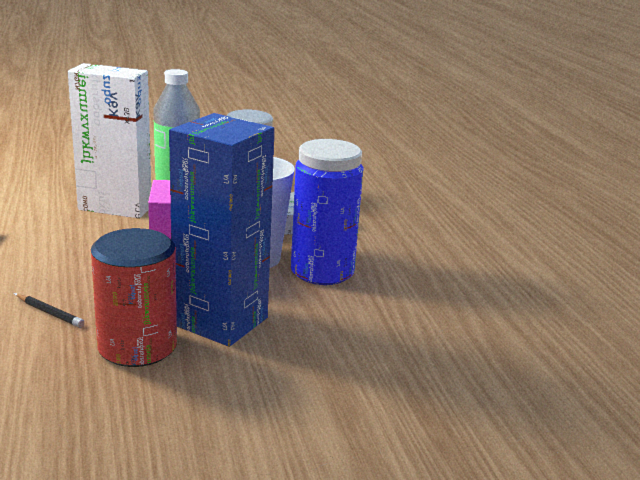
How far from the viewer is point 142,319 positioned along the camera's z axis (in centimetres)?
72.5

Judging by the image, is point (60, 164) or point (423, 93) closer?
point (60, 164)

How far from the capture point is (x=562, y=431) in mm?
701

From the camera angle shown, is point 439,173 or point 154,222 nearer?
point 154,222

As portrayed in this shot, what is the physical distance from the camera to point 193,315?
2.615 ft

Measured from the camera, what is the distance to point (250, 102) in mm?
1555

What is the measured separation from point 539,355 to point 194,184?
0.376m

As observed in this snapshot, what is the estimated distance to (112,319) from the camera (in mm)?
726

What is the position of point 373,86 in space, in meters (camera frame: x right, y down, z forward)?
(0.113, -0.323, 1.719)

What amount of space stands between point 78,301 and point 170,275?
16.9cm

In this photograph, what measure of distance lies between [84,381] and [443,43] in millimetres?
1672

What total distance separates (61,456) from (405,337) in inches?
13.80

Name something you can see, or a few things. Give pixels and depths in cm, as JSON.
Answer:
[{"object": "box", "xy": [221, 224], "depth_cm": 73.8}]

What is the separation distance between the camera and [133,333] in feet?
2.392

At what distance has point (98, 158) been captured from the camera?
1020 mm

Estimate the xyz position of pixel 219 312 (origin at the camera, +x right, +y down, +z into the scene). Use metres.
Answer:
(-0.096, 0.069, 0.778)

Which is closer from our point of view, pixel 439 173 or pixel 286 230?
pixel 286 230

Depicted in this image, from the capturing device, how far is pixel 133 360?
741mm
